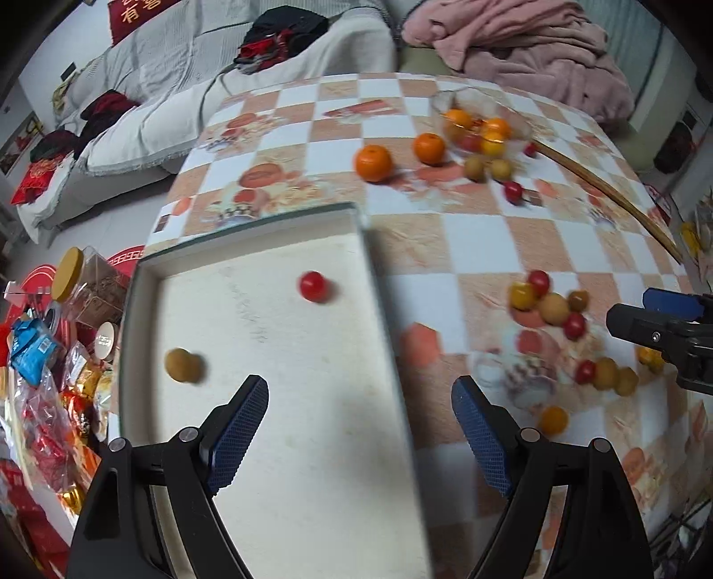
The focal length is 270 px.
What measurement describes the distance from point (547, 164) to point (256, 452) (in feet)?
1.453

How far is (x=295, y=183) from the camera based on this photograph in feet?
0.852

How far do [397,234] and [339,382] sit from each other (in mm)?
130

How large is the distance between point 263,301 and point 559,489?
0.282 m

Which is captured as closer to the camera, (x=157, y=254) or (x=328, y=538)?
(x=328, y=538)

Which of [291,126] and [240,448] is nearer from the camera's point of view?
[240,448]

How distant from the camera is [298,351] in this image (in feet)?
0.613

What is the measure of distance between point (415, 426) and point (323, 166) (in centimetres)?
26.2

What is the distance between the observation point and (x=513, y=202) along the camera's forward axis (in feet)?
0.766

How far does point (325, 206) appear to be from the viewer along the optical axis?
0.651ft

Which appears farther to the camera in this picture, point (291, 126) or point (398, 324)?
point (291, 126)

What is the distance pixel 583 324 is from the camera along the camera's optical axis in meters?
0.165

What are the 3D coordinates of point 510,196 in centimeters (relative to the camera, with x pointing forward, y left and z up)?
(22.9, -15.1, 10.7)

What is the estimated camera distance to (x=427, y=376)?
0.591 feet

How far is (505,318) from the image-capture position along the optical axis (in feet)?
0.631

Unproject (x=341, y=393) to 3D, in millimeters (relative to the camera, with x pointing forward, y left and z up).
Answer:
(175, 12, -59)

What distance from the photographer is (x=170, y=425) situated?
165mm
